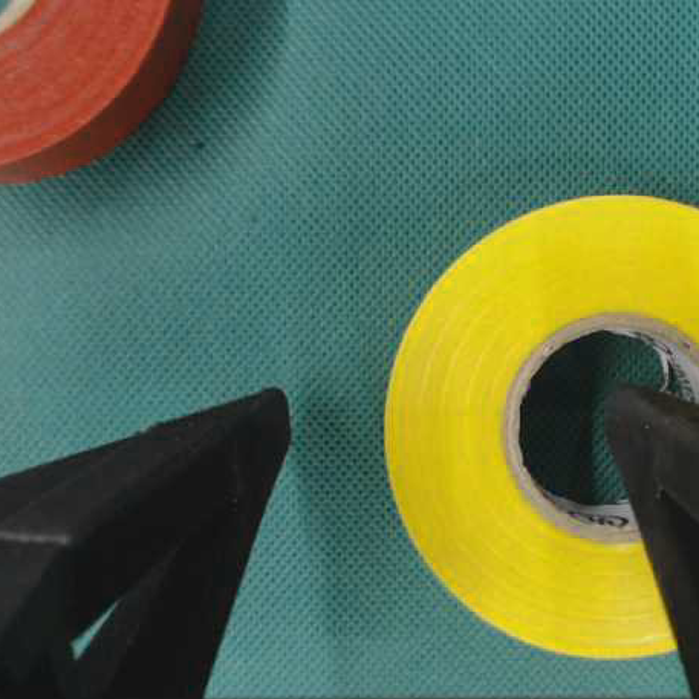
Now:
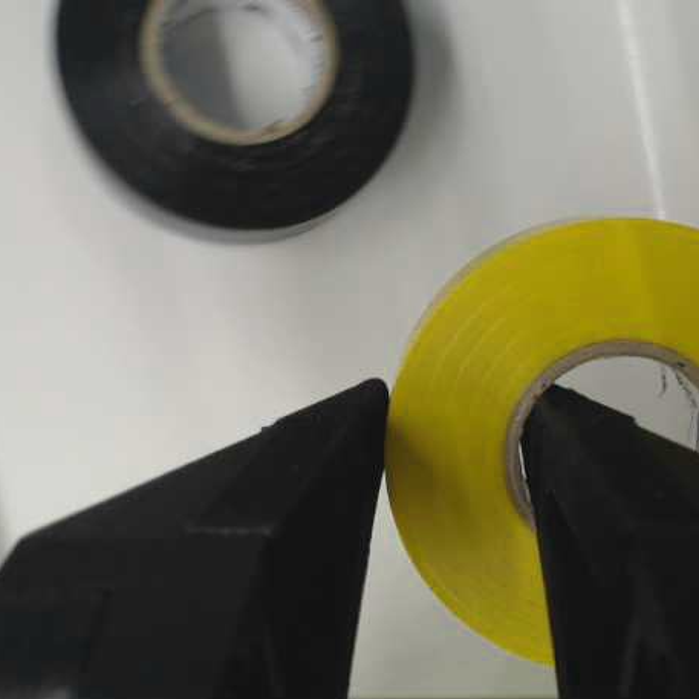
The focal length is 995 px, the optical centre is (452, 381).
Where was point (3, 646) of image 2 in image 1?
on the gripper
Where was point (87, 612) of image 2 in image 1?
on the gripper
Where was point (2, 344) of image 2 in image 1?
out of view
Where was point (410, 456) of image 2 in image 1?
moved
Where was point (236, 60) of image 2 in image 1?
out of view
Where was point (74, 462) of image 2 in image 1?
out of view
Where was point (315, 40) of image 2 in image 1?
out of view
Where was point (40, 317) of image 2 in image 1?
out of view
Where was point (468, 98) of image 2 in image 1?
out of view
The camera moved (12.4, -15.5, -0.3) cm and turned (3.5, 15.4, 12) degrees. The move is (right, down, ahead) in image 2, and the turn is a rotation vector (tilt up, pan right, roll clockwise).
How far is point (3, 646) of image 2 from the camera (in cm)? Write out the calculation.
Match in image 1: it moves with the camera, so can't triangulate
Depth ≈ 7.9 cm
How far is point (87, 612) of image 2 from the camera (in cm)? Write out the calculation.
Match in image 1: it moves with the camera, so can't triangulate
Depth ≈ 8.0 cm
